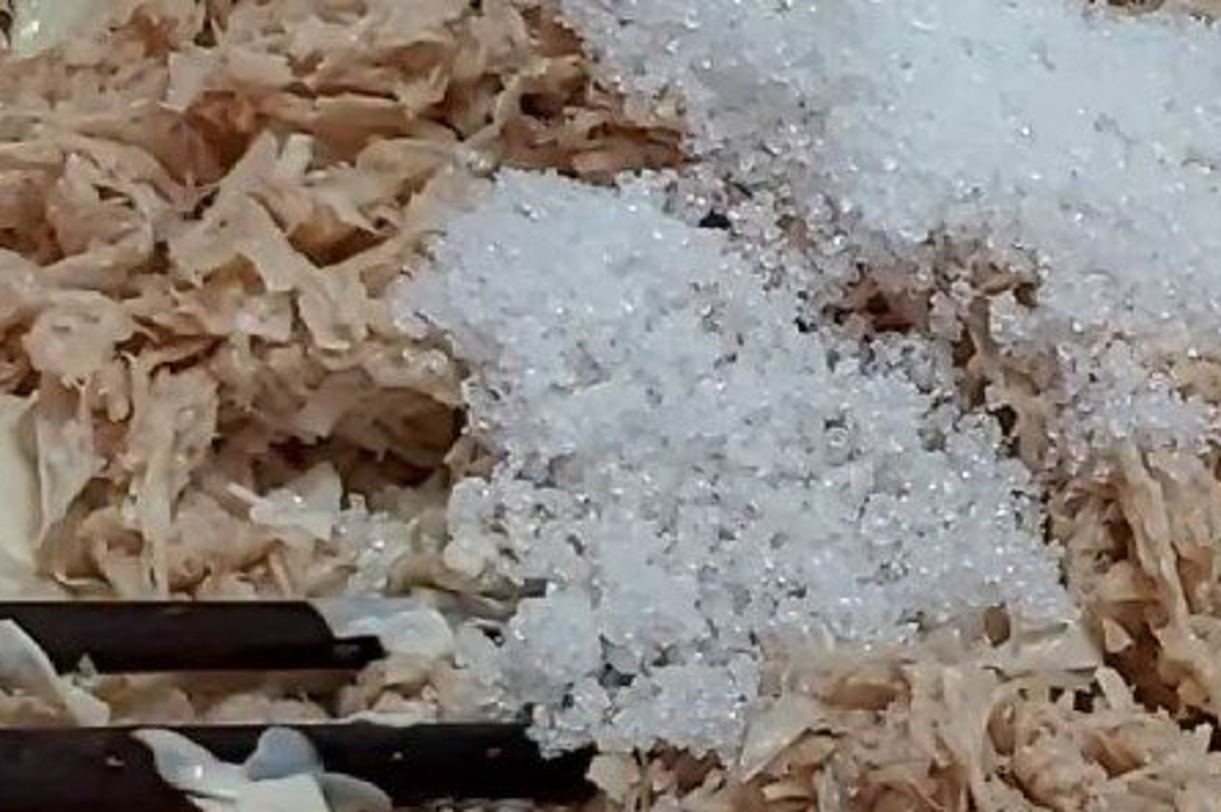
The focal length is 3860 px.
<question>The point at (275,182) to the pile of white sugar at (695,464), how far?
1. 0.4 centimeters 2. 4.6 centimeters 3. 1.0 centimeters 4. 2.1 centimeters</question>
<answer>2</answer>
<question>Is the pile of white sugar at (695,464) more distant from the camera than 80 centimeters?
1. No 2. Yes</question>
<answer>1</answer>
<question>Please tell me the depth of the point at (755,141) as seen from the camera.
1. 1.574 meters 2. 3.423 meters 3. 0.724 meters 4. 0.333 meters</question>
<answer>4</answer>
